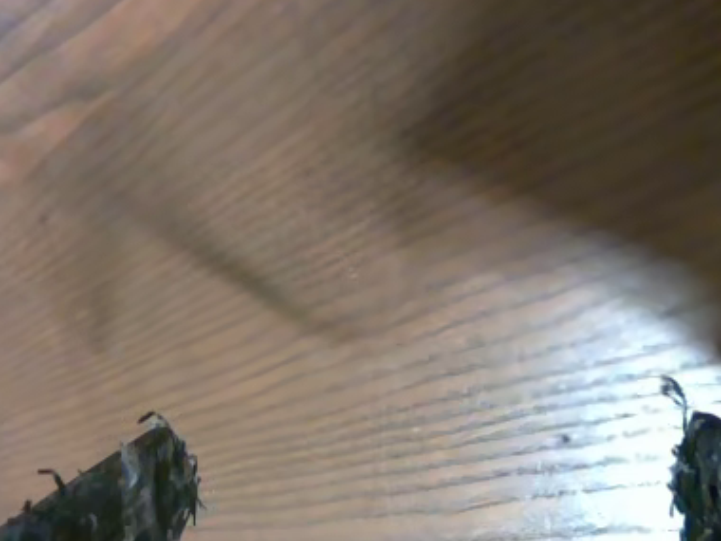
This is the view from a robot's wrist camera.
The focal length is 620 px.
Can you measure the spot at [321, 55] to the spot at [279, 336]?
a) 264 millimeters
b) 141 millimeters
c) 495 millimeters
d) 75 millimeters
d) 75 millimeters

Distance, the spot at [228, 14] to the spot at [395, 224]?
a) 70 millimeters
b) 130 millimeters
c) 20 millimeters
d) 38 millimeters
a) 70 millimeters

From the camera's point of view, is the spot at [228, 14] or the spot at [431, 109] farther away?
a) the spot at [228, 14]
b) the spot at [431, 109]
a) the spot at [228, 14]

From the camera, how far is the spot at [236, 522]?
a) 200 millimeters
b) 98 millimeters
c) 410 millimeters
a) 200 millimeters

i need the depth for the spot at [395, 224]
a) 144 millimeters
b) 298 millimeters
a) 144 millimeters

